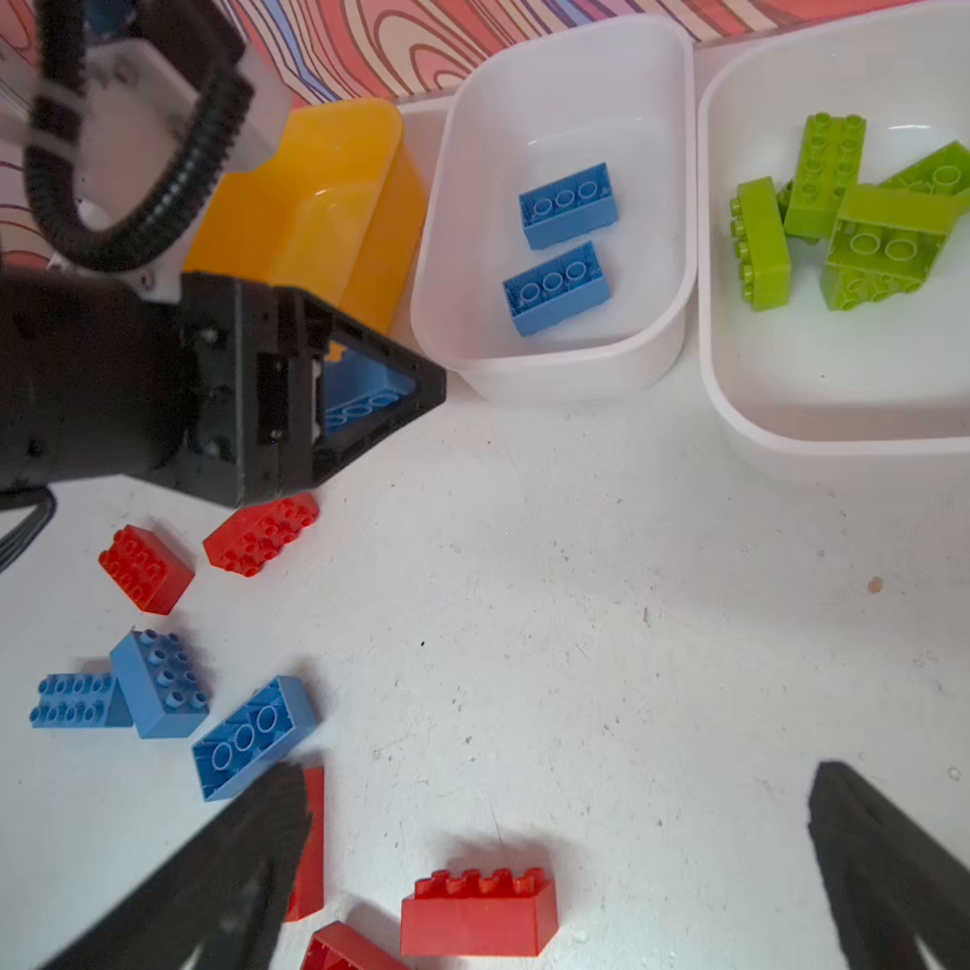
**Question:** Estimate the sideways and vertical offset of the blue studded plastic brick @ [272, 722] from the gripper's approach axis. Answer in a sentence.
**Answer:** Aligning the claw with the blue studded plastic brick @ [272, 722] in the gripper's frame takes 15.8 cm to the left and 17.0 cm down.

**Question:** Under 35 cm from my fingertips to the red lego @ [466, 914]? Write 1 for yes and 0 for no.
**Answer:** 1

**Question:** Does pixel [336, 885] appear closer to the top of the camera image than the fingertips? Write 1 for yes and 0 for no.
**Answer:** 0.

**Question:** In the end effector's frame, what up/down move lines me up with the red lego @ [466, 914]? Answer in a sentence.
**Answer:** In the end effector's frame, the vertical correction needed to align with the red lego @ [466, 914] is 17.4 cm down.

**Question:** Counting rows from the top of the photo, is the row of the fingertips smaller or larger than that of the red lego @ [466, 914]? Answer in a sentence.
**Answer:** The row number is smaller for the fingertips.

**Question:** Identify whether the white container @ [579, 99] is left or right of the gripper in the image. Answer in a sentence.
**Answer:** From the hand's current position, the white container @ [579, 99] is to the right.

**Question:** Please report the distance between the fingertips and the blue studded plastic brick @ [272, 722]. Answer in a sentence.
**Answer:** The straight-line distance between the gripper tips and the blue studded plastic brick @ [272, 722] is 28.3 cm.

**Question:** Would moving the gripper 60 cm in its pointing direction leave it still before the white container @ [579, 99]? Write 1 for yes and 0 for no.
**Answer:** 0

